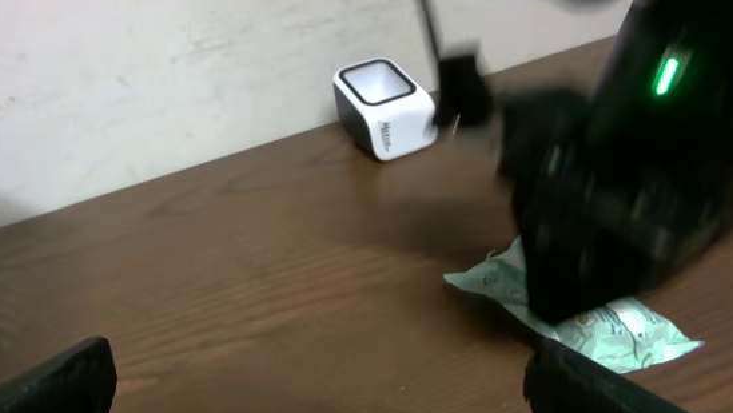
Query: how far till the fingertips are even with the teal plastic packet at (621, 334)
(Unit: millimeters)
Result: 130mm or so.
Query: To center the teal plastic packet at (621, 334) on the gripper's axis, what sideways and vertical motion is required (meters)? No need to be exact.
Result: Aligning the claw with the teal plastic packet at (621, 334) in the end effector's frame takes 0.19m to the right and 0.11m down.
